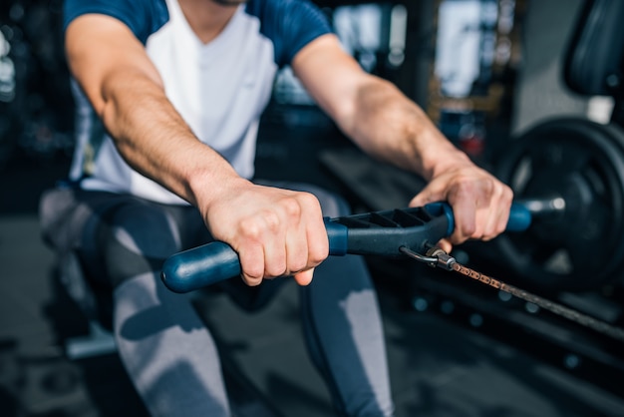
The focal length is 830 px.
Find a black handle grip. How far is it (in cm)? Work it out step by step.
Location: (340, 241)
Endpoints: (160, 274), (525, 208)
Span in the image = √((525 − 160)² + (274 − 208)²) = 371 px
Actual span ≈ 44.0 cm
Depth = focal length × actual span / span in the image = 830 × 44.0 / 371 = 98.4 cm
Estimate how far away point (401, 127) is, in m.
1.358
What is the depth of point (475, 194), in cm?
115.0
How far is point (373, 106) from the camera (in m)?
1.411
